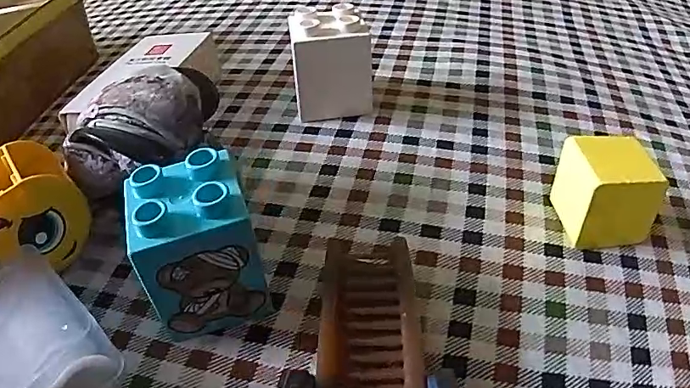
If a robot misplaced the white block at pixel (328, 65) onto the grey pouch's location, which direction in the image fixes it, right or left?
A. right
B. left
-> A
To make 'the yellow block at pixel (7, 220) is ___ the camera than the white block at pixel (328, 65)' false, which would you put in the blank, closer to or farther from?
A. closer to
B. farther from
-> B
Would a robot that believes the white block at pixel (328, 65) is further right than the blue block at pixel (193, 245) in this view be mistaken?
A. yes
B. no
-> B
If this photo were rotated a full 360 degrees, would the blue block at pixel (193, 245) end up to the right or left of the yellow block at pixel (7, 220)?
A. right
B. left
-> A
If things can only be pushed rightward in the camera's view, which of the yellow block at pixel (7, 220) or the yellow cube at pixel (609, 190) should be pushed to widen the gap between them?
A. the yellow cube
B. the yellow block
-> A
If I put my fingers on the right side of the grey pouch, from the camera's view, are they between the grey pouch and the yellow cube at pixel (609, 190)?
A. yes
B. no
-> A
